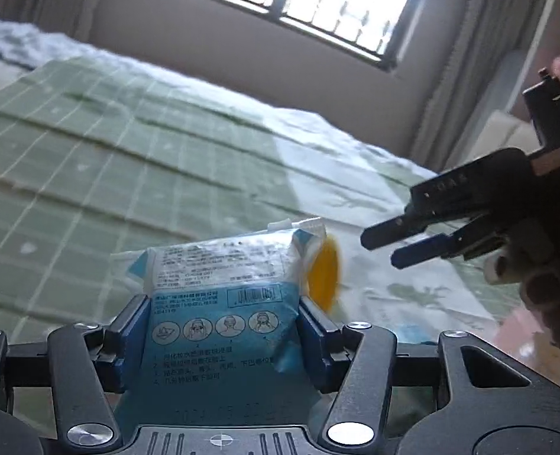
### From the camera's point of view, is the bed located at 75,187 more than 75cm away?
No.

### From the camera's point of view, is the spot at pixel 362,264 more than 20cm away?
Yes.

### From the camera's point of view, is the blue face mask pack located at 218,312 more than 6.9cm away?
Yes.

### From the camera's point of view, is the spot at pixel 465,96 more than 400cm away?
No.

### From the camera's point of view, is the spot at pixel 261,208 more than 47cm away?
Yes.

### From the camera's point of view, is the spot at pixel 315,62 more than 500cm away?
No.

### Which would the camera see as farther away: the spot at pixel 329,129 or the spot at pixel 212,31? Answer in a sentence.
Comparing how far the spot at pixel 329,129 and the spot at pixel 212,31 are from the camera, the farther is the spot at pixel 212,31.

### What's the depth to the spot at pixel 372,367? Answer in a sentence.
Looking through the camera, the spot at pixel 372,367 is about 8.6cm away.

